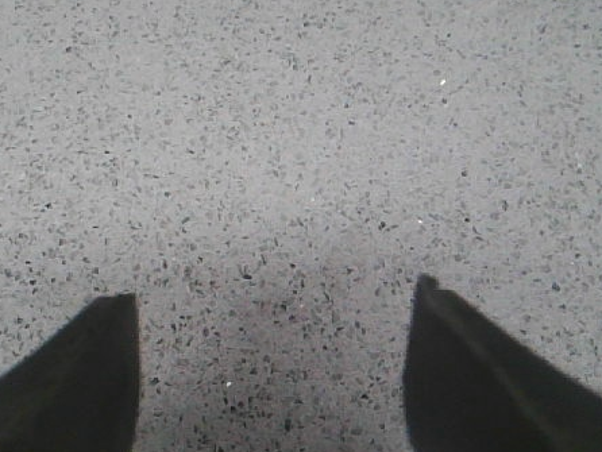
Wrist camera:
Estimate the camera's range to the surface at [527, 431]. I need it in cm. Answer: approx. 8cm
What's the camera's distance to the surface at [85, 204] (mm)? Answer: approx. 258mm
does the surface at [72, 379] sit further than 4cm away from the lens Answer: yep
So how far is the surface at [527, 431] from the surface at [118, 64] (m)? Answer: approx. 0.24m
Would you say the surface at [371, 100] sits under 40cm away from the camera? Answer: yep
